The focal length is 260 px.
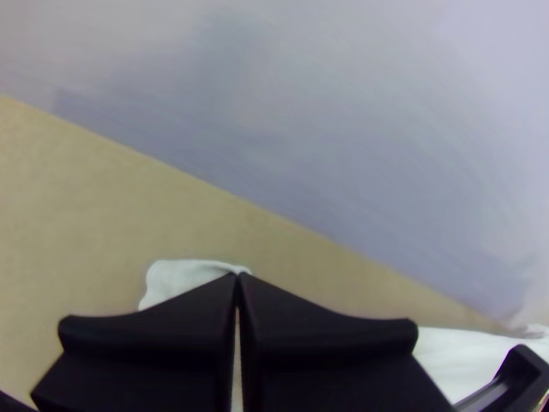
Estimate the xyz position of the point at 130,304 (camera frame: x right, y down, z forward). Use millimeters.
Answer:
(-72, 51, 113)

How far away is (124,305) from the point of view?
11.1cm

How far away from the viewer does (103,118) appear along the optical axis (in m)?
0.29

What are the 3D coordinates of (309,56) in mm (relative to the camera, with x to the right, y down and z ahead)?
(36, -137, 213)

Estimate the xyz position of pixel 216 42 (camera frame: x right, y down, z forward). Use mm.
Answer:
(-50, -157, 212)

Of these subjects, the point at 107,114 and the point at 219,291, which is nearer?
the point at 219,291

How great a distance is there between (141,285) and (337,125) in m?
0.23

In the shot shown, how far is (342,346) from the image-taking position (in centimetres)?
3.9

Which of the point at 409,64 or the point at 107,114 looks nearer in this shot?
the point at 409,64

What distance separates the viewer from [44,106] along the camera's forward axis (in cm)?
27.0

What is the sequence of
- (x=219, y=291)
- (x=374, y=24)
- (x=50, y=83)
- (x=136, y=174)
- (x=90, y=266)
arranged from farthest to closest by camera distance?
(x=50, y=83) → (x=374, y=24) → (x=136, y=174) → (x=90, y=266) → (x=219, y=291)

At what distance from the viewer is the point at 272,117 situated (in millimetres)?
268

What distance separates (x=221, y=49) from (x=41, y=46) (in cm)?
26.6

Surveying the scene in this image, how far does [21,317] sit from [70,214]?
0.224ft

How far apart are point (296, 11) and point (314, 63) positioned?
0.173 feet

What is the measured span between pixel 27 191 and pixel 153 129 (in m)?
0.20

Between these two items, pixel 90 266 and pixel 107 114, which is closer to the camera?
pixel 90 266

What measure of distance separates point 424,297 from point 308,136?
0.21m

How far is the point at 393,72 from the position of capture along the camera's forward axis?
0.21 m

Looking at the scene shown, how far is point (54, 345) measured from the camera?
8.0 centimetres

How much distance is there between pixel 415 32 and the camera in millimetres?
173

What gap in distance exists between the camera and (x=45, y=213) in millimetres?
110

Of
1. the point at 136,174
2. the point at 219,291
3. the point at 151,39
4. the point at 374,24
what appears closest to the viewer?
the point at 219,291
